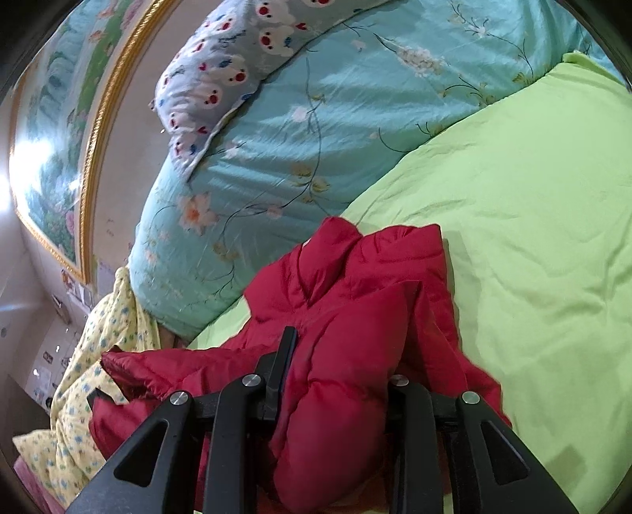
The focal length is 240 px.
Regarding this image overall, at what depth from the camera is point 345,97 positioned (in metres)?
0.342

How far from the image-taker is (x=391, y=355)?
8.7 centimetres

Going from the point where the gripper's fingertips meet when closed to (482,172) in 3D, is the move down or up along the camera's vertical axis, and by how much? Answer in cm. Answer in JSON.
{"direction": "up", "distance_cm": 17.1}

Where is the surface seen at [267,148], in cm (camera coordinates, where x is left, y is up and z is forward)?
(9.7, 22.4, 40.0)

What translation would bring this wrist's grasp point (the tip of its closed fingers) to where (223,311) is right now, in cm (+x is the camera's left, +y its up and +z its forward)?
(30.4, -9.2, 57.9)

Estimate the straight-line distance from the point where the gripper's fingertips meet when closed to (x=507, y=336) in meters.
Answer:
0.177

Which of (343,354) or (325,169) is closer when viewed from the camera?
(343,354)

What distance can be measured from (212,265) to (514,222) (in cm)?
60.8

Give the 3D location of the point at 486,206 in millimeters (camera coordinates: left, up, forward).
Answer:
(-204, 78, 242)

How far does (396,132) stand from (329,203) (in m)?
0.189

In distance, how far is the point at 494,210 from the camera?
23.0 cm

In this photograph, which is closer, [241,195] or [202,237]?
[241,195]

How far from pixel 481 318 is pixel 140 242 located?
31.78 inches

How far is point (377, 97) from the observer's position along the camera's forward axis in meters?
0.332

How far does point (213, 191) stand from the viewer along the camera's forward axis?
44.5 cm

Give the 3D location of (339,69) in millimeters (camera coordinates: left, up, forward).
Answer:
(-32, 351, 319)

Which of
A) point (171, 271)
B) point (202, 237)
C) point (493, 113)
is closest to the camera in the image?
point (493, 113)

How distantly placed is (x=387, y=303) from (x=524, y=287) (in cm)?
17.7

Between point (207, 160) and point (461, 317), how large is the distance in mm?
498

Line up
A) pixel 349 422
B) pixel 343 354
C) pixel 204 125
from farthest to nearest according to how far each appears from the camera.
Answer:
1. pixel 204 125
2. pixel 343 354
3. pixel 349 422

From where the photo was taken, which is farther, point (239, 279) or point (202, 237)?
point (239, 279)

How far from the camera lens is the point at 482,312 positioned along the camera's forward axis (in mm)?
201

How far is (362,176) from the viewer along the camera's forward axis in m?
0.423

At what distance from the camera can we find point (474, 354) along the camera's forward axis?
18.7 centimetres

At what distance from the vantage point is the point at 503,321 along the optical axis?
7.01 inches

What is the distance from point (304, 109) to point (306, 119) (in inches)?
0.76

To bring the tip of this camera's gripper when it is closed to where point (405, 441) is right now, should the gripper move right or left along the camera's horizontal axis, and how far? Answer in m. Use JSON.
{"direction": "right", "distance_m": 0.023}
